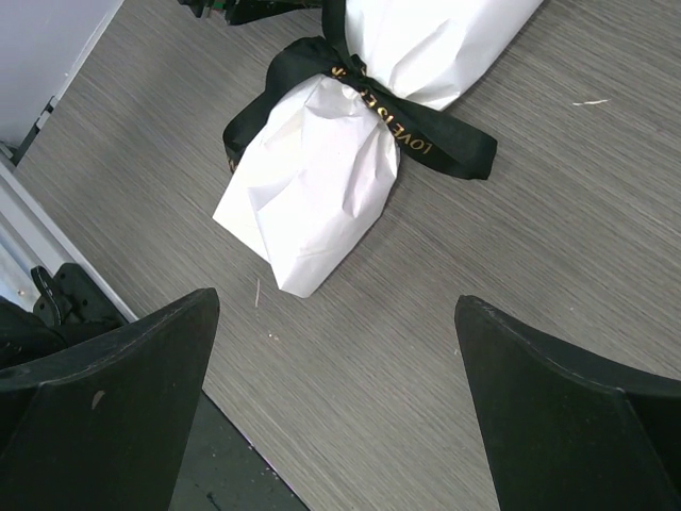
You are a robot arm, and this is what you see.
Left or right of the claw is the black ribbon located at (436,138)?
right
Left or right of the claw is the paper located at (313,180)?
left
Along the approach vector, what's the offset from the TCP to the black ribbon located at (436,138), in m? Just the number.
0.157
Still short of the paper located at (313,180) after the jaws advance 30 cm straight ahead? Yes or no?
no
